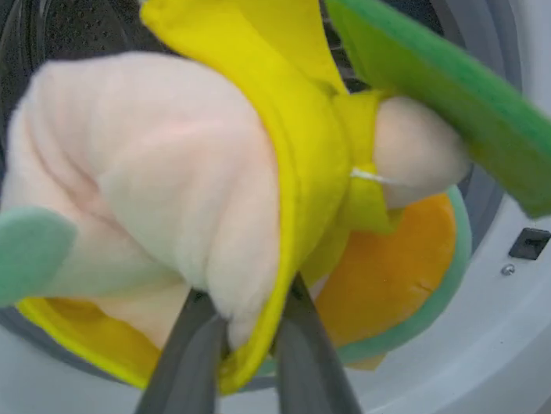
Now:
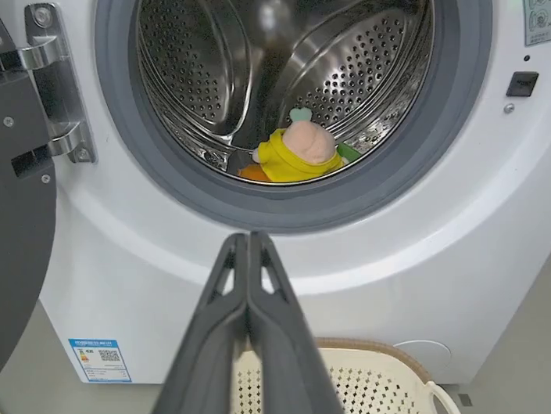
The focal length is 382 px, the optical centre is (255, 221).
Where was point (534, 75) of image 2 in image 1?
[546, 235]
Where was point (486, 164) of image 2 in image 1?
[466, 330]
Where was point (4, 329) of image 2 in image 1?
out of view
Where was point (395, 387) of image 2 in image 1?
out of view
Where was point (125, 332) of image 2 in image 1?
out of view
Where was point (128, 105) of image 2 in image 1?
out of view
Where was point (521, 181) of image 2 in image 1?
[508, 360]
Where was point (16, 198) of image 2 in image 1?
out of view
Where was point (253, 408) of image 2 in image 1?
out of view
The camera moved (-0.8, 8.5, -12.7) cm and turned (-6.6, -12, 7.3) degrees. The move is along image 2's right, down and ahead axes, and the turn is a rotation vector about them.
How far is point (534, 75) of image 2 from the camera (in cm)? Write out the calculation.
Same point in image 1: (546, 235)
Lens distortion: too large to triangulate
Estimated depth ≈ 32.8 cm
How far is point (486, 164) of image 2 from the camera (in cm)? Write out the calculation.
Same point in image 1: (466, 330)
Lens distortion: small
With the camera's turn undone = (466, 330) rotated by (6.6, 12, -7.3) degrees = (591, 261)
Shift in x = 591 - 486 = 105 px
Pixels from centre = 591 - 255 = 336 px
Depth = (focal length · move right - pixels from centre · move ahead) / shift = (382 · (-0.8) - 336 · (-12.7)) / 105 = (-305.6 - (-4267.2)) / 105 = 3961.6 / 105 = 37.7 cm
